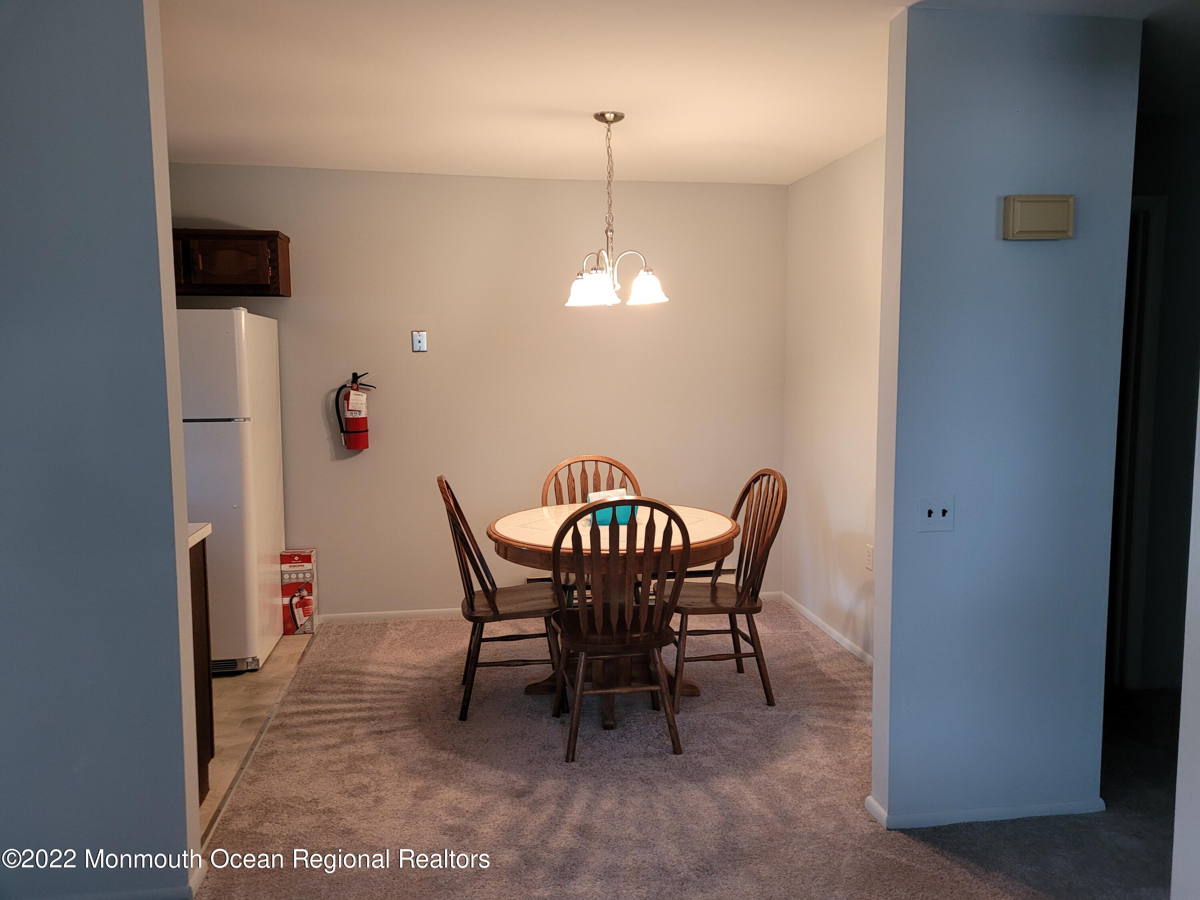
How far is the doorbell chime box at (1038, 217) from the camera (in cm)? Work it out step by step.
Edge pixels: (1003, 217), (1073, 217)
True span ≈ 20.7 cm
Span in pixels = 1073 - 1003 = 70 px
Focal length ≈ 900 px
Depth = focal length * true span / span in pixels = 900 * 20.7 / 70 = 266.1 cm
